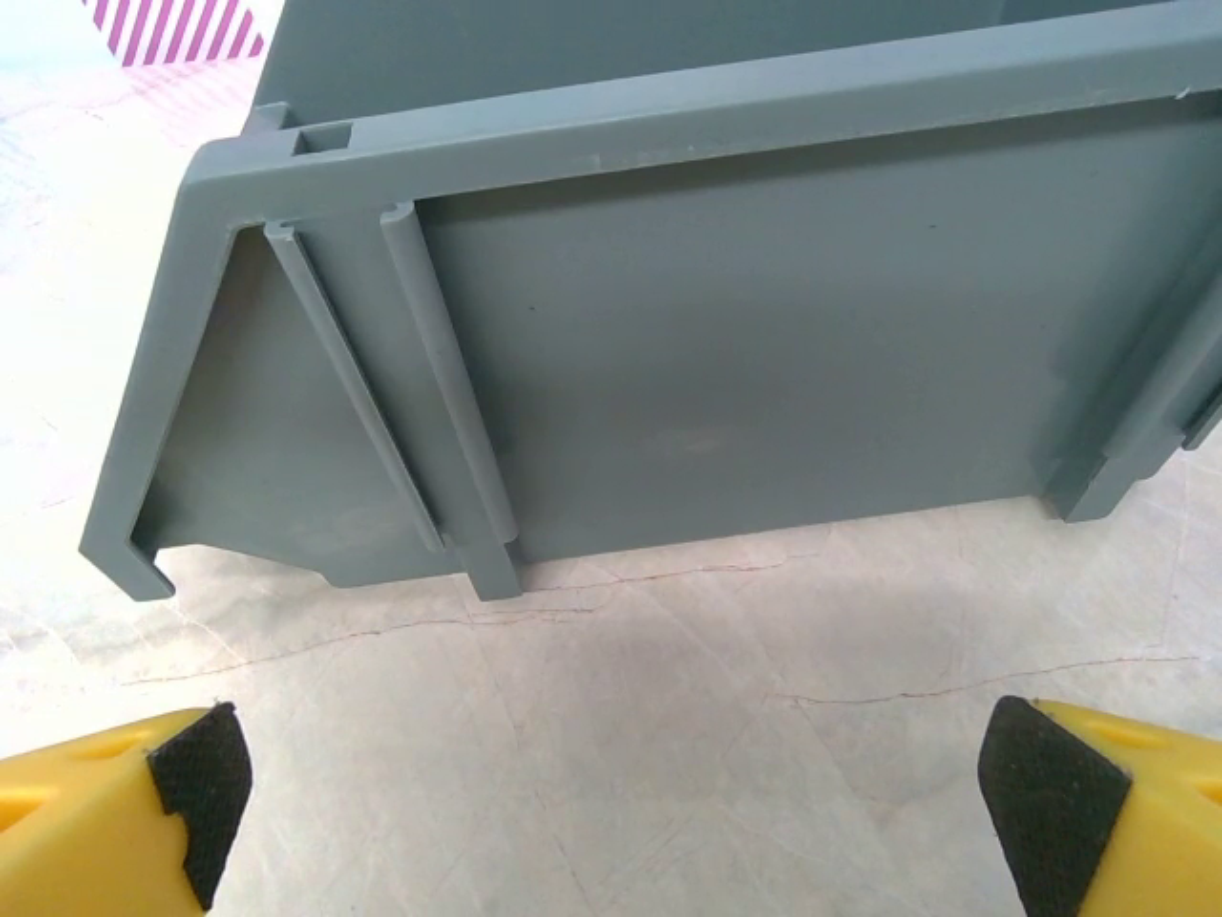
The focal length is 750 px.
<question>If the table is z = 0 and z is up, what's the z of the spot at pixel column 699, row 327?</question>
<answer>Its height is 0.076 metres.</answer>
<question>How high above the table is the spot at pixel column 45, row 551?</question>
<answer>Its height is 0.000 metres.</answer>
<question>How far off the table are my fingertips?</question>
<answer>The tips are 0.066 metres up.</answer>
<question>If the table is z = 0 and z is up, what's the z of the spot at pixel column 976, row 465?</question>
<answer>It's 0.022 metres up.</answer>
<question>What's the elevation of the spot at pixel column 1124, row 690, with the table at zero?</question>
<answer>Its height is 0.000 metres.</answer>
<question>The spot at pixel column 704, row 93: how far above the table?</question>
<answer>It's 0.116 metres up.</answer>
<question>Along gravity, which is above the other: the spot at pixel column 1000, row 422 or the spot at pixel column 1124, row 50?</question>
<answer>The spot at pixel column 1124, row 50 is higher.</answer>
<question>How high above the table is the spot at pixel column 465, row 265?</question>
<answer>Its height is 0.095 metres.</answer>
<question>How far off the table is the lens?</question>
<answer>It's 0.161 metres up.</answer>
